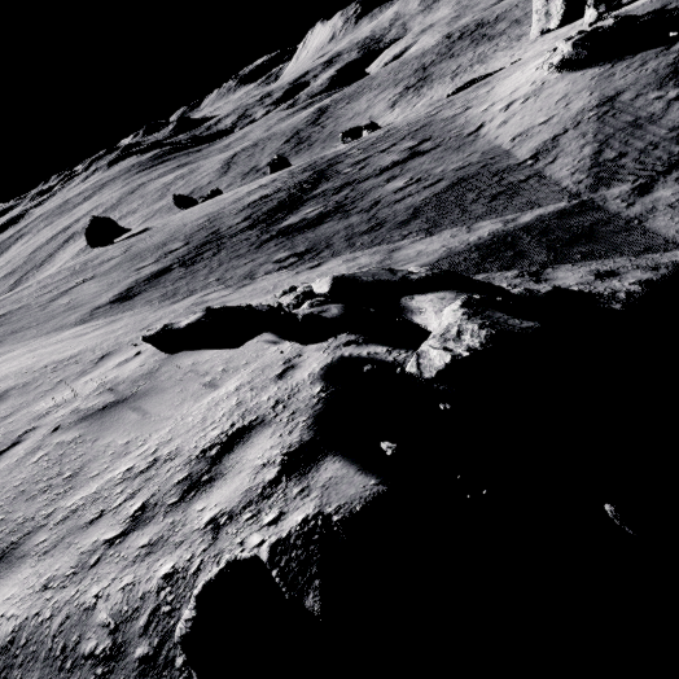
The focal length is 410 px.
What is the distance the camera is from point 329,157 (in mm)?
23933

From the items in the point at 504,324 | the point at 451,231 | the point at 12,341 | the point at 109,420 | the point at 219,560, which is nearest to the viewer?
the point at 219,560

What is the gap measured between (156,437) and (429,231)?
31.3 feet

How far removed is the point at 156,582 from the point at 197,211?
81.1ft

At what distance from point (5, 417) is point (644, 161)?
641 inches

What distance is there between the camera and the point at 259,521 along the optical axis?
8.04 feet

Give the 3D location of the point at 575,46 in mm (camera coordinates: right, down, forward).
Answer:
(10304, -12879, 17986)

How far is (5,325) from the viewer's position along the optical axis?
1554cm

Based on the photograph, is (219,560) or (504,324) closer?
(219,560)

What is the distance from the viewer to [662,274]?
6.67m

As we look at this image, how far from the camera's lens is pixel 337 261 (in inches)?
444

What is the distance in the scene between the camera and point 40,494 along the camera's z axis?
14.1 feet

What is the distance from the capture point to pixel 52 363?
8694 mm

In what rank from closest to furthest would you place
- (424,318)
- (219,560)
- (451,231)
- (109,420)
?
(219,560) < (424,318) < (109,420) < (451,231)

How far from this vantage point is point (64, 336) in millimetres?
11650

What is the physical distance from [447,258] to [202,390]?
19.5 feet

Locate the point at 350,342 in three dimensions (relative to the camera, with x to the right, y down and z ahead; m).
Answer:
(0.10, 0.02, 3.94)

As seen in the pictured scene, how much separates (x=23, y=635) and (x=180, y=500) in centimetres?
109

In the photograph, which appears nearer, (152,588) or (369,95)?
(152,588)

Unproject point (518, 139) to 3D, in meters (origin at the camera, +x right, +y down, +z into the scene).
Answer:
(6.68, -7.53, 15.48)

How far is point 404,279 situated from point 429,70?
241ft

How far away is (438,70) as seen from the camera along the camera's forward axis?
61521 mm

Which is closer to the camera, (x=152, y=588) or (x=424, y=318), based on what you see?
(x=152, y=588)
